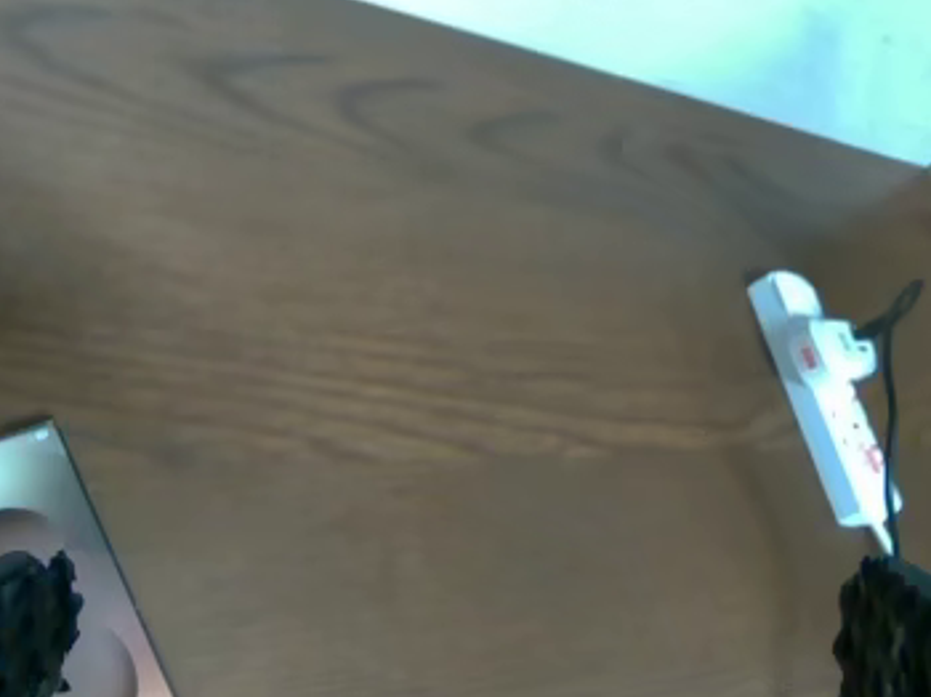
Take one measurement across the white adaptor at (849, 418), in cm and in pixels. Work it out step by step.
Actual size ≈ 20.1 cm
Edge pixels: (791, 271), (887, 514)
Apparent size = √((887 − 791)² + (514 − 271)²) = 261 px
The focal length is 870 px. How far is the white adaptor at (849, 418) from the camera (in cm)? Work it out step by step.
Distance = focal length × actual size ÷ apparent size = 870 × 20.1 ÷ 261 = 67.0 cm
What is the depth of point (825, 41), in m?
0.81
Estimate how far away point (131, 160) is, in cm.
46.9
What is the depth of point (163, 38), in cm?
52.1
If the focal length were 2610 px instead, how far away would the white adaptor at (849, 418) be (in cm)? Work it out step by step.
Distance = focal length × actual size ÷ apparent size = 2610 × 20.1 ÷ 261 = 201.0 cm
